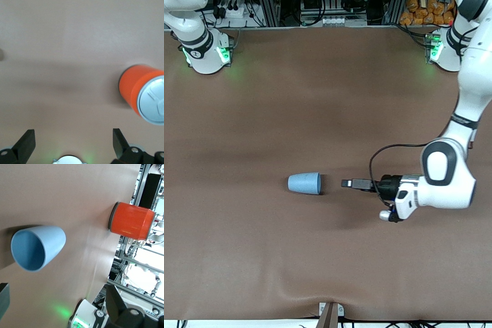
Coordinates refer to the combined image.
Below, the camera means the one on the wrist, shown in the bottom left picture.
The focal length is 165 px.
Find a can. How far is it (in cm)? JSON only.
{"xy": [131, 220], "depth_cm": 82.6}
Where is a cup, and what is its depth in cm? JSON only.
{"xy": [37, 249], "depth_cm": 34.0}
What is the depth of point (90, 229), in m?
0.661
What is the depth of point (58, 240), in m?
0.320
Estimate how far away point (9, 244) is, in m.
0.299
